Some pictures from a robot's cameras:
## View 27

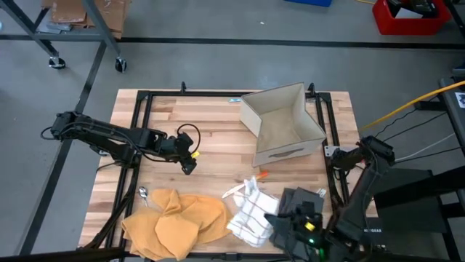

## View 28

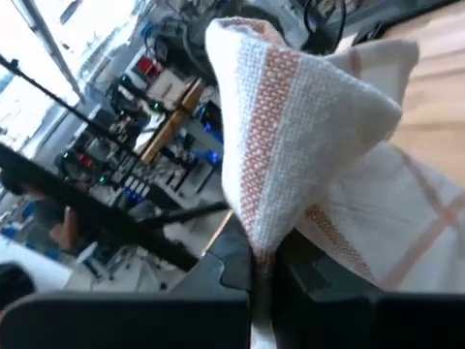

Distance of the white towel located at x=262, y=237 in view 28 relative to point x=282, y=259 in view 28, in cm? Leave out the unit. 1.0
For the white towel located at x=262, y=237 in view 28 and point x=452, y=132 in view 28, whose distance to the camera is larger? point x=452, y=132 in view 28
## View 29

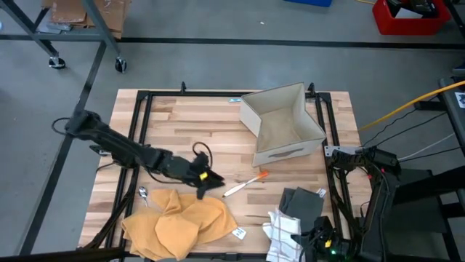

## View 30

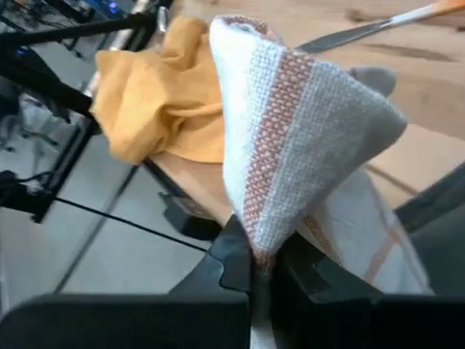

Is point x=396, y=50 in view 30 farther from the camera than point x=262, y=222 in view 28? Yes.
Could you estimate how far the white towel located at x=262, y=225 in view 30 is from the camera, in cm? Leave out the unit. 8.3
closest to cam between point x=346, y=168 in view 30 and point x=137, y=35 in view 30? point x=346, y=168 in view 30
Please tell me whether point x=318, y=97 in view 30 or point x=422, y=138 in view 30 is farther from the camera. point x=422, y=138 in view 30
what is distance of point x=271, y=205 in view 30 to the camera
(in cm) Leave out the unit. 8.2
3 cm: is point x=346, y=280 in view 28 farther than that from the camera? Yes.
